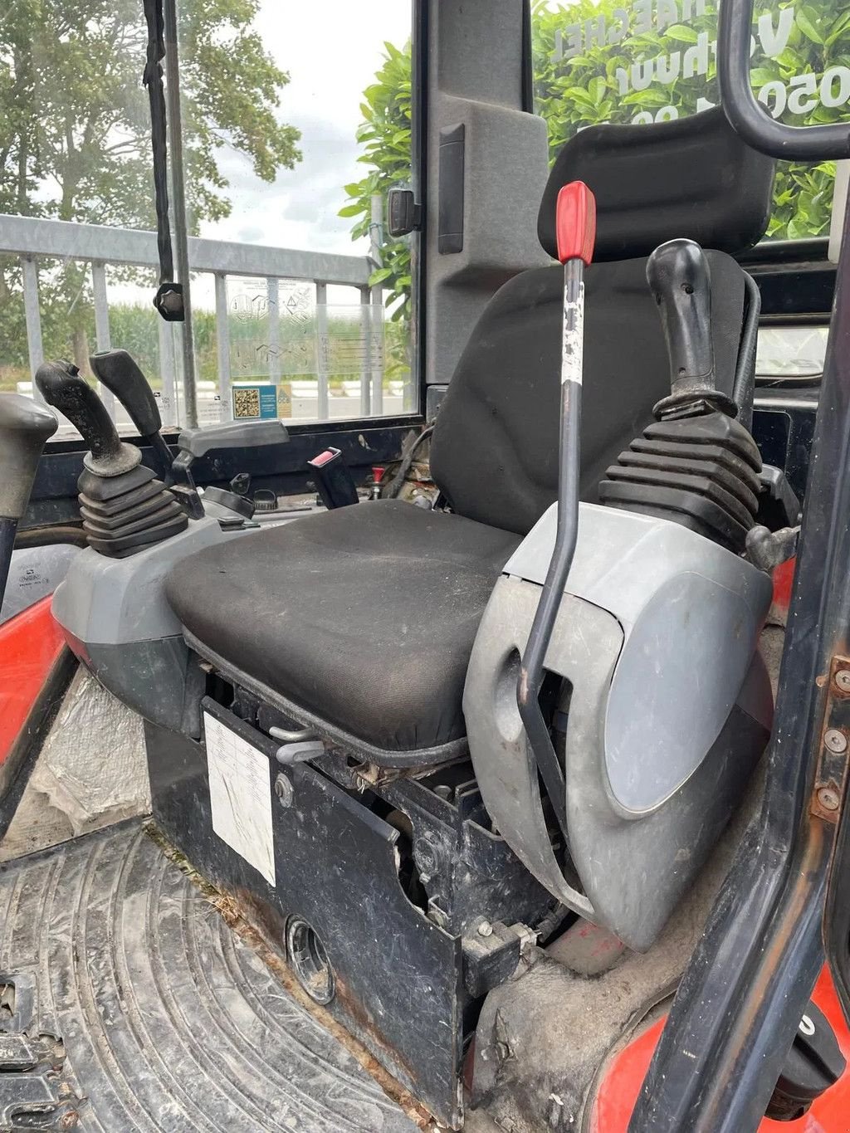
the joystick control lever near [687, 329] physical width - 1.8 inches
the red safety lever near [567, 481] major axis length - 20.8 inches
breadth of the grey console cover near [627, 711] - 11.0 inches
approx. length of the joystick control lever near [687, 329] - 7.0 inches
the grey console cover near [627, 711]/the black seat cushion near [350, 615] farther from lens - The black seat cushion
